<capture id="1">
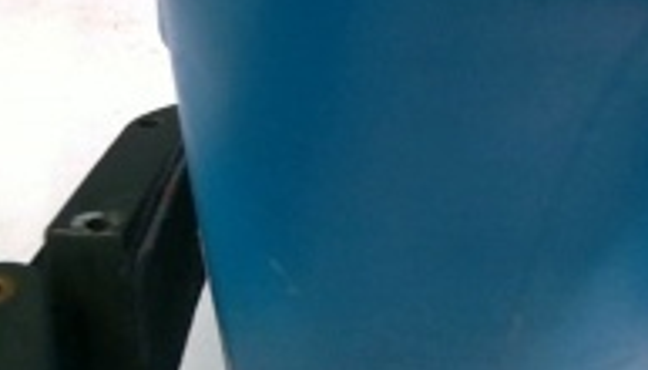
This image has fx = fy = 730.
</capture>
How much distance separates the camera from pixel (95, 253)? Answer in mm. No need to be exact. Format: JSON {"answer_mm": 72}
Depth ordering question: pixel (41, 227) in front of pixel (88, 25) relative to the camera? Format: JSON {"answer": true}
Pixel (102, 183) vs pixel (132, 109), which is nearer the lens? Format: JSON {"answer": "pixel (102, 183)"}
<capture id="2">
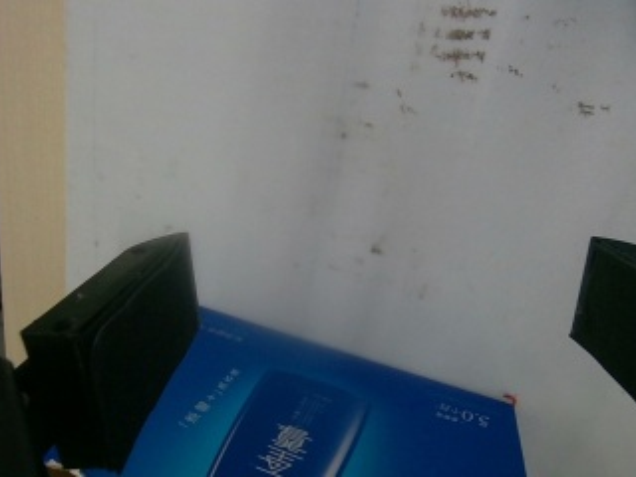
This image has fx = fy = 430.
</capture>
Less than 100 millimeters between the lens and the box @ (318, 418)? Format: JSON {"answer": false}
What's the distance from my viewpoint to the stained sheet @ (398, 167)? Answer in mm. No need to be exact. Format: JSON {"answer_mm": 265}
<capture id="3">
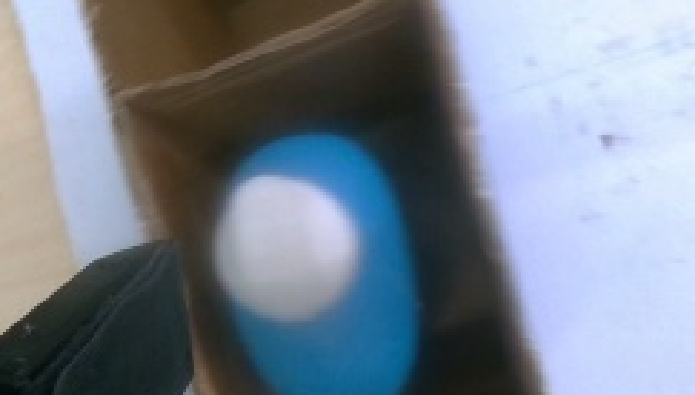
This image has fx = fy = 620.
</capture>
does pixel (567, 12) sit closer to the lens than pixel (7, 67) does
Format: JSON {"answer": true}
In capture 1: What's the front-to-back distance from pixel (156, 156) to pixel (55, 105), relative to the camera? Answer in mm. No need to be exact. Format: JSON {"answer_mm": 141}
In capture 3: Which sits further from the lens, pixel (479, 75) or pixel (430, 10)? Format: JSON {"answer": "pixel (479, 75)"}
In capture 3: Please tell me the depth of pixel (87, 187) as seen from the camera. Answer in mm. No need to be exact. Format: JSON {"answer_mm": 381}
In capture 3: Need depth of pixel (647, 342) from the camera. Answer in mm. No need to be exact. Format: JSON {"answer_mm": 306}
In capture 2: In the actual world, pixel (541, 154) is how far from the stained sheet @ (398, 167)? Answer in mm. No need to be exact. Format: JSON {"answer_mm": 82}
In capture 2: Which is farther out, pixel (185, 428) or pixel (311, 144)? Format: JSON {"answer": "pixel (311, 144)"}
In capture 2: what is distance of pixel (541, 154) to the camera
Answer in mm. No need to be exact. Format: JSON {"answer_mm": 239}
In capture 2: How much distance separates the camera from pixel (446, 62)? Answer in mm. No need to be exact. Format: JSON {"answer_mm": 241}
